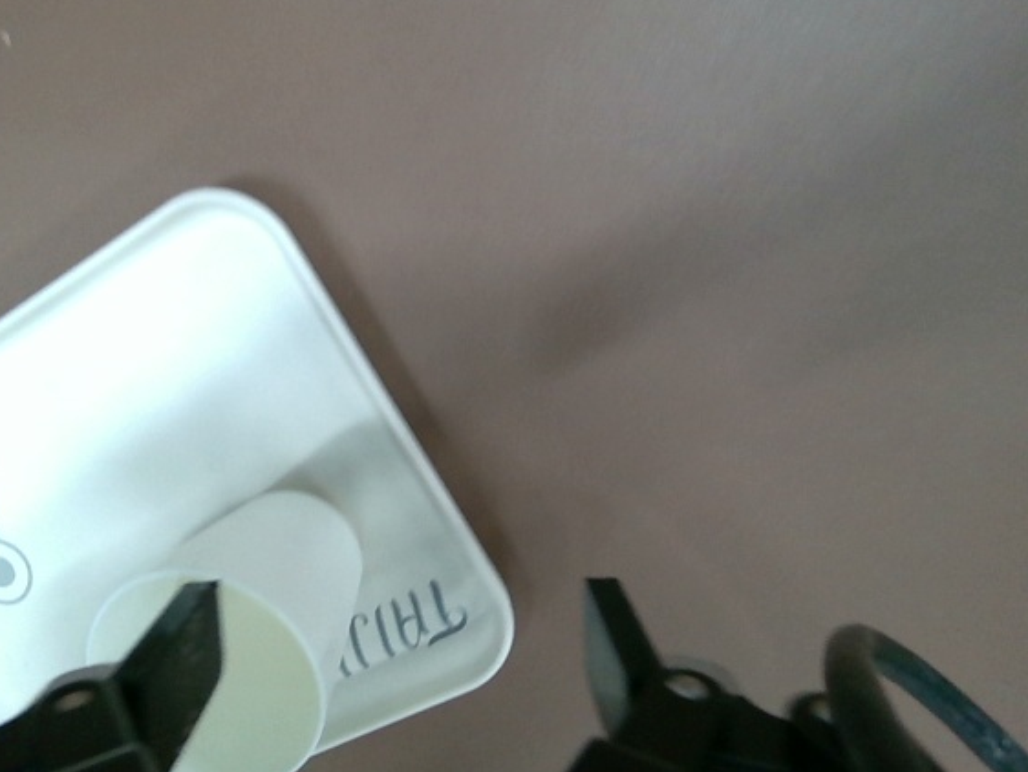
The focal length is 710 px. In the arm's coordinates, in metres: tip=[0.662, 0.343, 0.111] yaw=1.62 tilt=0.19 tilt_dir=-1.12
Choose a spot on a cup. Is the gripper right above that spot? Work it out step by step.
Cup: at (284, 558)
Spot straight below the gripper: (469, 440)
Offset right in the picture ≈ -0.052 m
Offset up in the picture ≈ -0.022 m
Picture right, in the arm's axes = (cos(yaw), sin(yaw)) = (cos(1.62), sin(1.62)) = (-0.049, 0.999)
Picture up, in the arm's axes = (-sin(yaw), cos(yaw)) = (-0.999, -0.049)
Move = offset right * picture right + offset up * picture up = -0.052 * (-0.049, 0.999) + (-0.022) * (-0.999, -0.049) = (0.025, -0.051) m
Goal = tip + move = (0.662, 0.343) + (0.025, -0.051) = (0.687, 0.292) m
Length of the move = sqrt(0.025^2 + (-0.051)^2) = 0.057 m
Lined up (within 0.02 m)? 0.057 >= 0.02, so no
